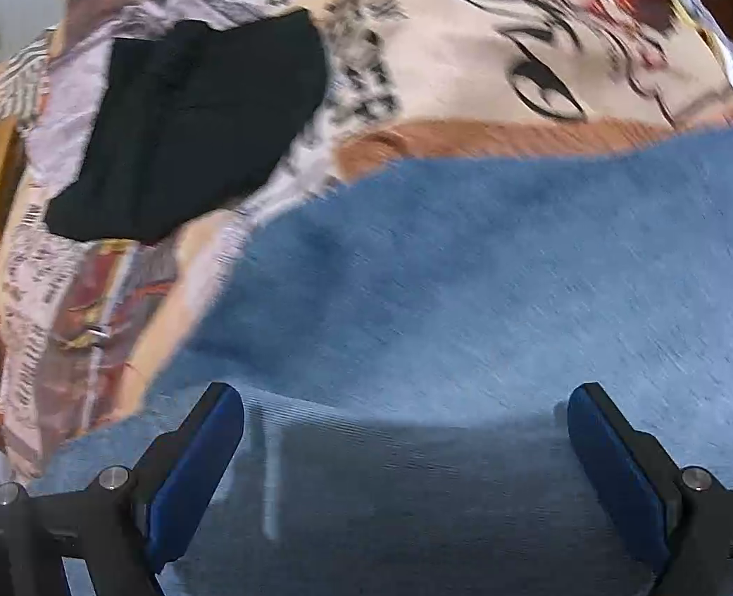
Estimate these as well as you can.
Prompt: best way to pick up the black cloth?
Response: Pinch a raised fold and lift gently.

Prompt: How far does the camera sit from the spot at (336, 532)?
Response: about 11.7 centimetres

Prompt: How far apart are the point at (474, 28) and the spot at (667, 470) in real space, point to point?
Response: about 27.2 centimetres

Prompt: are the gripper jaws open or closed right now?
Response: The jaws are open, with a wide gap between them.

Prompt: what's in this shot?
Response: A wrist-camera view of an open two-finger gripper over blue denim-like fabric, with a folded black cloth lying on a colorful printed fabric behind it.

